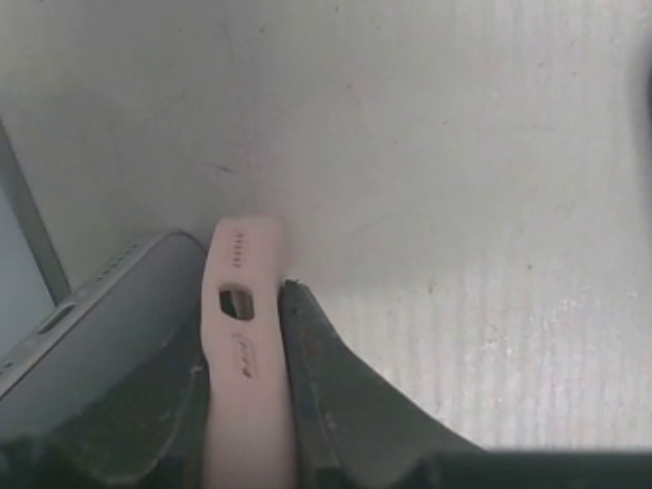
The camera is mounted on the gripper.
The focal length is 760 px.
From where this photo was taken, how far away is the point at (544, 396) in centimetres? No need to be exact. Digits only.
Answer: 17
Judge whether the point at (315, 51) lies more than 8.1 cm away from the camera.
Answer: Yes.
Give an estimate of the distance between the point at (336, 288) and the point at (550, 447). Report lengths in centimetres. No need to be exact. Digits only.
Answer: 6
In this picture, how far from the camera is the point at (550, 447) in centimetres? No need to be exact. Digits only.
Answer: 18
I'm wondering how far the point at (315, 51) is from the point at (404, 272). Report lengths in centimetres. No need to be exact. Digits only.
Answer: 5
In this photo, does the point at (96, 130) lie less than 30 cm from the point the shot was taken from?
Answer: Yes.
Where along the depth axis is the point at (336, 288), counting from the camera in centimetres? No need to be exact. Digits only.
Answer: 16
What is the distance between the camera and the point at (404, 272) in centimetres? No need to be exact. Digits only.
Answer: 16
